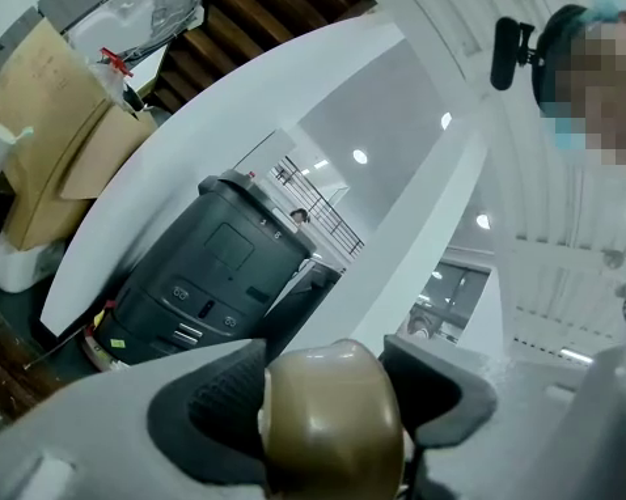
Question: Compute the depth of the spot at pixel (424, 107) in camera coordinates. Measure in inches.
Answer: 134.8 inches

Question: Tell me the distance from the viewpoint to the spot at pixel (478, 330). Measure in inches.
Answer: 154.8 inches

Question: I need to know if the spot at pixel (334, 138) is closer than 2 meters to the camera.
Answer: No

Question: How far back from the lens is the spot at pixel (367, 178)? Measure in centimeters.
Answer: 552.5 centimeters

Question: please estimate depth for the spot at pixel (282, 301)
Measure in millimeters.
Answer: 1269 millimeters

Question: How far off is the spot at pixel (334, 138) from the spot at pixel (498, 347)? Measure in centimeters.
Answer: 688.1 centimeters

